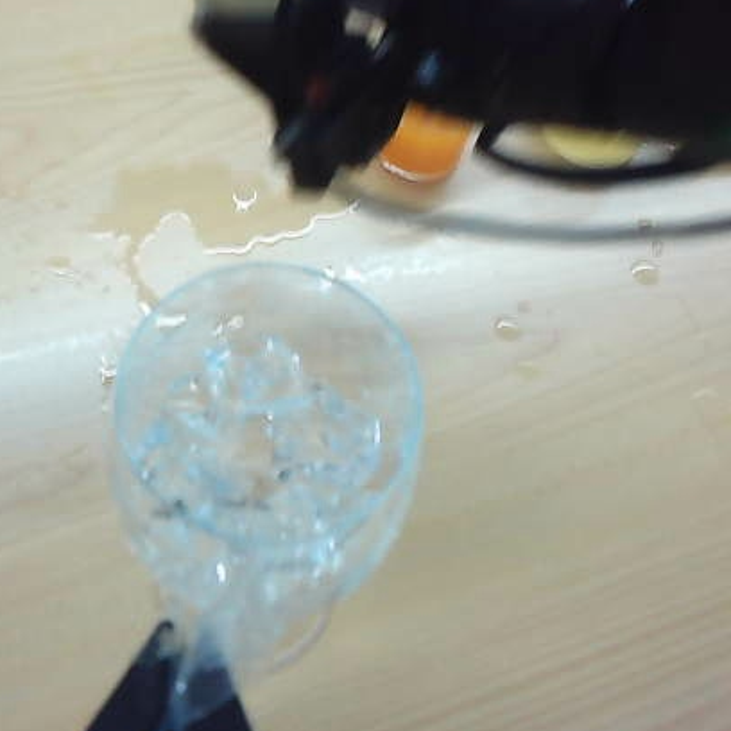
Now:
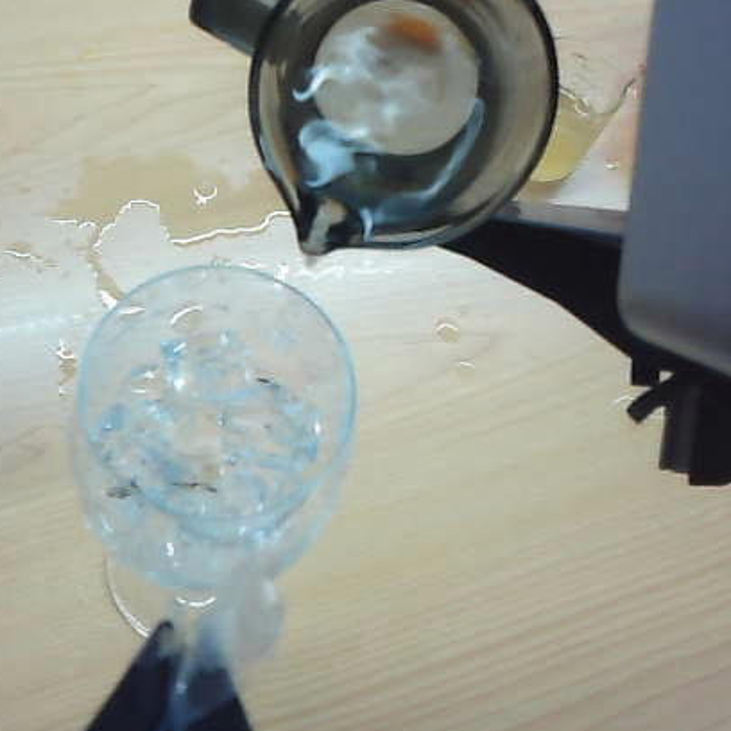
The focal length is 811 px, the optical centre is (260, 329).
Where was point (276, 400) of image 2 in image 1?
[330, 408]
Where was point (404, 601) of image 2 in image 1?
[476, 617]
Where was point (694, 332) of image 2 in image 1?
moved
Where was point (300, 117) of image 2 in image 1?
moved
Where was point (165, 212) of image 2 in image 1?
[205, 220]
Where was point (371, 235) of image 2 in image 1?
moved
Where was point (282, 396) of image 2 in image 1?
[336, 404]
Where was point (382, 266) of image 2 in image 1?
[433, 264]
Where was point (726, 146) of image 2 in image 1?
out of view
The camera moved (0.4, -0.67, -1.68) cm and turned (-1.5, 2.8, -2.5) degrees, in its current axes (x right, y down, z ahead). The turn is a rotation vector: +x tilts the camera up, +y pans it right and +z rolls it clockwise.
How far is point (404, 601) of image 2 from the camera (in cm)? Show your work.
Match in image 1: (476, 617)
Lens distortion: small
With the camera's turn undone = (476, 617) rotated by (1.5, -2.8, 2.5) degrees = (420, 598)
Shift in x = 420 - 404 = 16 px
Pixels from centre = 420 - 260 = 160 px
Depth = (focal length · move right - pixels from centre · move ahead) / shift = (811 · 0.4 - 160 · (-1.68)) / 16 = (324.4 - (-268.8)) / 16 = 593.2 / 16 = 37.1 cm
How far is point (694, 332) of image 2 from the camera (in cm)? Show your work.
Match in image 1: it moved, so can't triangulate
Estimated depth ≈ 9.8 cm
